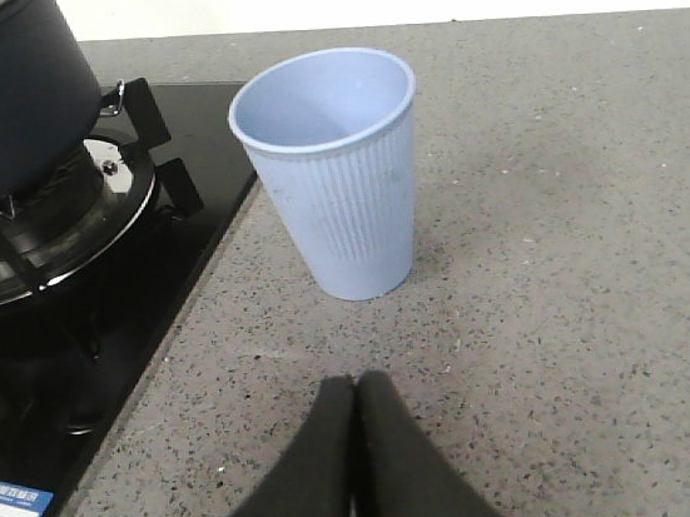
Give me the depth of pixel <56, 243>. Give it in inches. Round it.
I'd estimate 15 in.
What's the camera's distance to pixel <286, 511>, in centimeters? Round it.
7 cm.
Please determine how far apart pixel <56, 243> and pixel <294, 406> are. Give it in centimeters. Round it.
Roughly 20 cm.
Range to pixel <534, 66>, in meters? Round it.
Depth: 0.45 m.
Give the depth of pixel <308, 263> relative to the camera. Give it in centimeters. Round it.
31 cm.
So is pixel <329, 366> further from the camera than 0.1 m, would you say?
Yes
